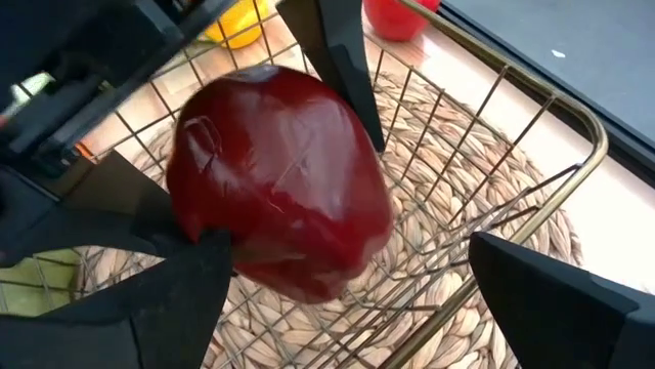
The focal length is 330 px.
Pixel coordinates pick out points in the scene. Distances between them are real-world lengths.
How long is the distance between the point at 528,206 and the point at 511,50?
17.5 cm

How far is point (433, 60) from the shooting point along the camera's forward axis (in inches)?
13.83

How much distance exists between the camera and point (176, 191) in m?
0.108

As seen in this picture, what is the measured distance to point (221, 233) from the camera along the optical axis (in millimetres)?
102

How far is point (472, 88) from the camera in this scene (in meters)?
0.330

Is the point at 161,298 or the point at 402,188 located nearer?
the point at 161,298

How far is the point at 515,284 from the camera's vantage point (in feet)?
0.279

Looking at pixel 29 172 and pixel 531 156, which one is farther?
pixel 531 156

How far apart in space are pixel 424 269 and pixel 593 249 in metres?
0.128

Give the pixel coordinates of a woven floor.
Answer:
(462,195)

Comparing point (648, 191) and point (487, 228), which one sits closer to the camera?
point (487, 228)

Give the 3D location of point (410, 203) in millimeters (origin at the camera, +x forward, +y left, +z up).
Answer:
(259, -68, -13)

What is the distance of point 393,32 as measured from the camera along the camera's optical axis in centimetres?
34.9

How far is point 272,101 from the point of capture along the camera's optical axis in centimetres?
10.3

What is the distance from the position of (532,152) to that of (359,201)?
0.248 m

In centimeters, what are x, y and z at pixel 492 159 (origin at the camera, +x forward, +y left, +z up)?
(27.8, -14.2, 2.3)

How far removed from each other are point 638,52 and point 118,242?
48.8 centimetres

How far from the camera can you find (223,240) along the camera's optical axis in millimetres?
97
